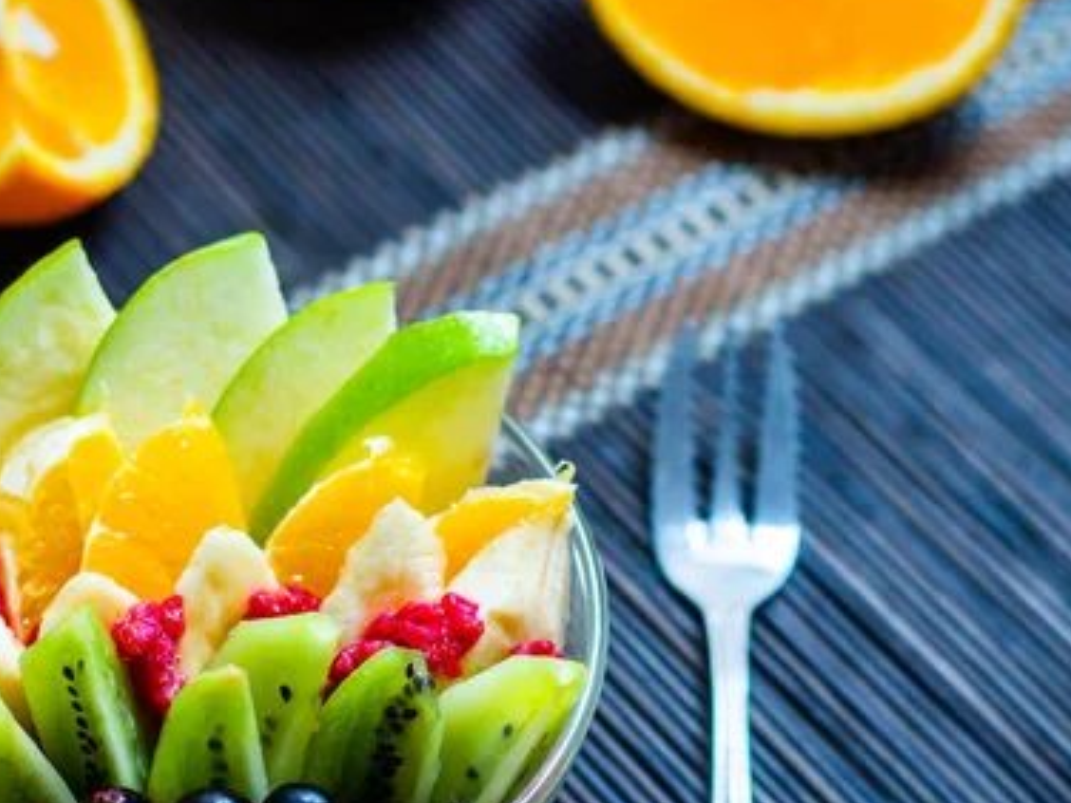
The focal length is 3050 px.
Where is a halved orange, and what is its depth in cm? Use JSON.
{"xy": [790, 7], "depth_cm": 58.7}
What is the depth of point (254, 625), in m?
0.426
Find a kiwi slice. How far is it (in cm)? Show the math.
Pixel: (84, 704)
Edges: (61, 625), (109, 787)
Span in the image = √((109 - 61)² + (787 - 625)²) = 169 px
Physical span ≈ 2.4 cm
Distance from the camera = focal length × physical span / span in the image = 3050 × 2.4 / 169 = 43.3 cm
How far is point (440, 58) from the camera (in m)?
0.590
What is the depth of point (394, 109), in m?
0.581
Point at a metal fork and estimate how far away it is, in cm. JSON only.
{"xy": [730, 596], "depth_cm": 51.9}
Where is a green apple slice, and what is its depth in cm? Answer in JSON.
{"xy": [18, 371], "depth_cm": 46.7}
